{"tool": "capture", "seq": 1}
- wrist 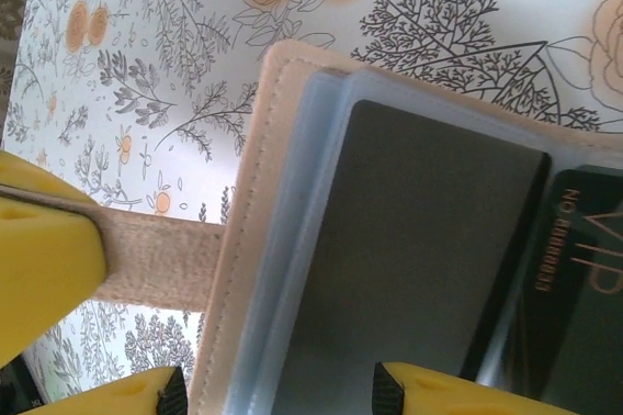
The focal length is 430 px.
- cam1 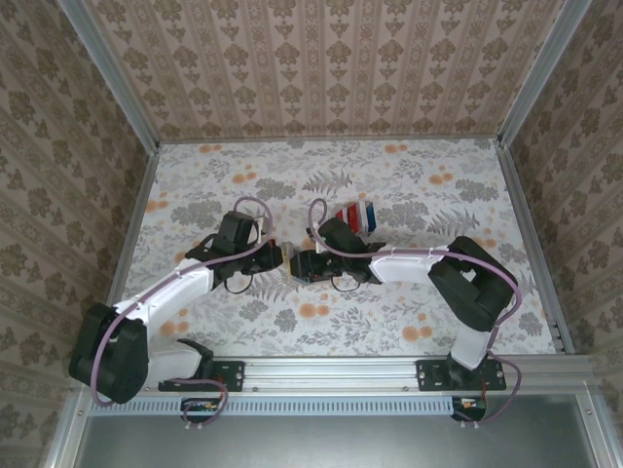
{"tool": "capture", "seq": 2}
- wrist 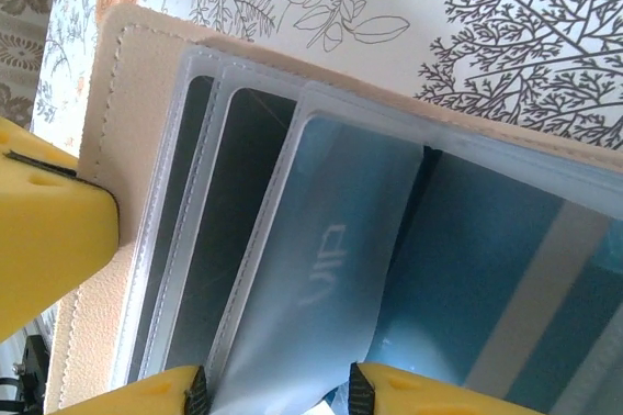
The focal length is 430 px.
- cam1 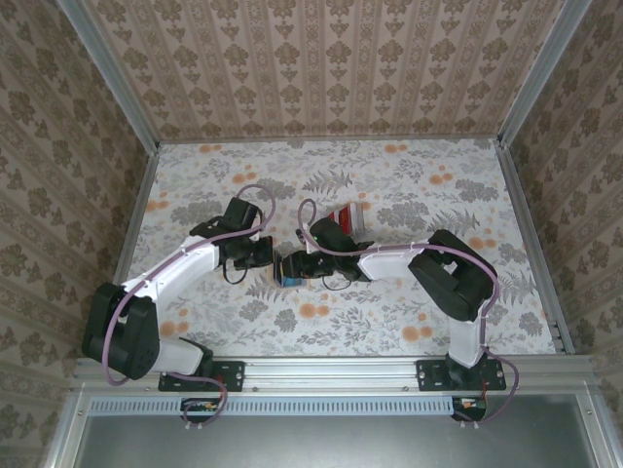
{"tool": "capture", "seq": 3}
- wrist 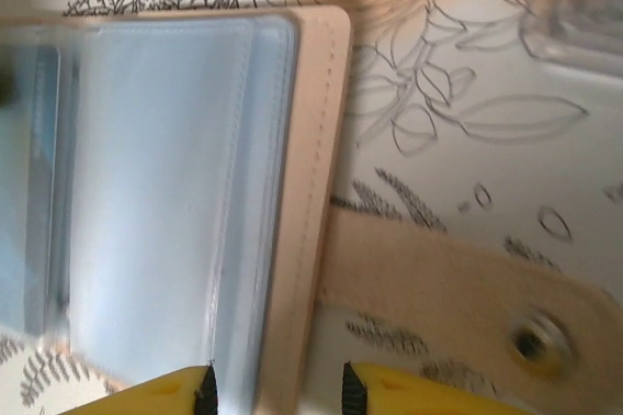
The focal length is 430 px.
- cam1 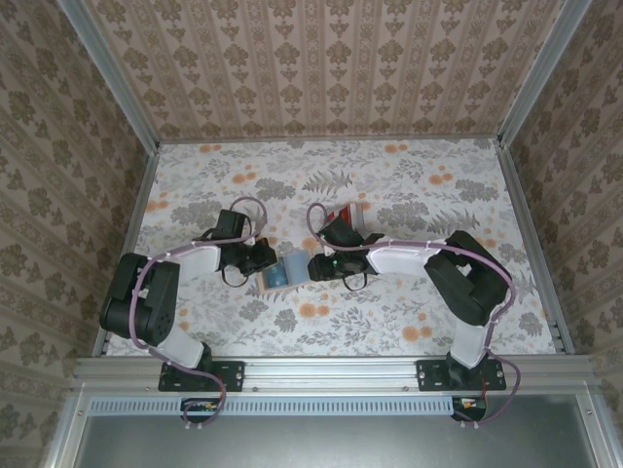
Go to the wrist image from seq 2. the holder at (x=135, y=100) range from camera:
3.2 inches
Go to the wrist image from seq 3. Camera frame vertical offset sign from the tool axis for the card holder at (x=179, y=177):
up
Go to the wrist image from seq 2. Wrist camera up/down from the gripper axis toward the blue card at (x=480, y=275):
up
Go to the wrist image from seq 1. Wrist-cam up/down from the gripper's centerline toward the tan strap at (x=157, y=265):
up
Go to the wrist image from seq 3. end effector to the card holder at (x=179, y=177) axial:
1.3 inches
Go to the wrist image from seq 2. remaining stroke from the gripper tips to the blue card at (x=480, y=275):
0.6 inches
